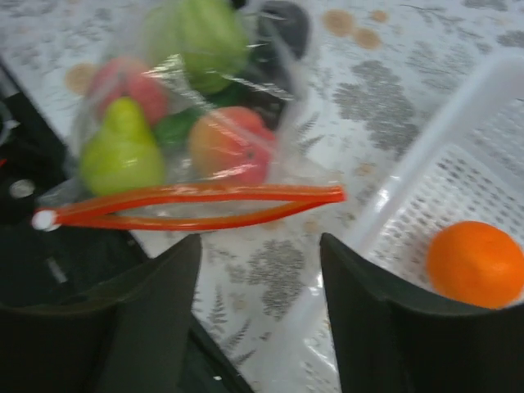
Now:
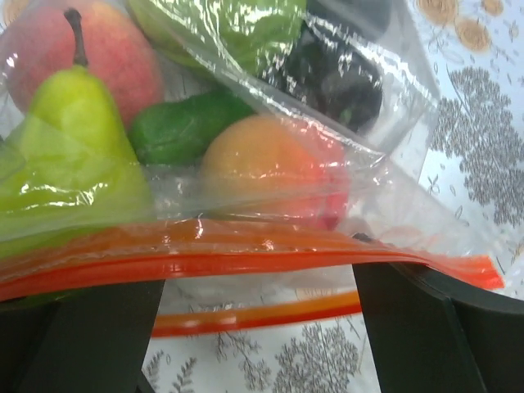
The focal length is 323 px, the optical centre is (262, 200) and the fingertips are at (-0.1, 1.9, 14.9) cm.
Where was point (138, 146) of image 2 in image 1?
[158, 139]
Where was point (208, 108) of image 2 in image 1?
[190, 116]
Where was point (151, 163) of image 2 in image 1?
[164, 147]
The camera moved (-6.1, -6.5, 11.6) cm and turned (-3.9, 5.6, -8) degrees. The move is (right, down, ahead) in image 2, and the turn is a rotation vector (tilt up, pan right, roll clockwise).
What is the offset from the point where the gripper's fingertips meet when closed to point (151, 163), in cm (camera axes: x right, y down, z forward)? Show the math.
Match in image 1: (164, 147)
Lens distortion: small
Without the rotation = (164, 147) rotated by (3.9, -5.6, 8) degrees = (137, 106)
Disparity in y = 106 - 163 = -57 px
Pixels from centre = 106 - 200 = -94 px
Depth = (focal length * move down - pixels from centre * move ahead) / disparity = (323 * (-6.5) - (-94) * 11.6) / (-57) = (-2099.5 - (-1090.4)) / (-57) = -1009.1 / (-57) = 17.7 cm
Right of the camera = (x - centre x) * depth / focal length = (151 - 262) * 17.7 / 323 = -6.1 cm
Down from the camera = (y - centre y) * depth / focal length = (163 - 200) * 17.7 / 323 = -2.0 cm
From the fingertips = (right, down, depth) - fingertips = (-6.1, -2.0, 17.7) - (-0.1, 1.9, 14.9) = (-6.0, -3.9, 2.8) cm
Between the fingers? no
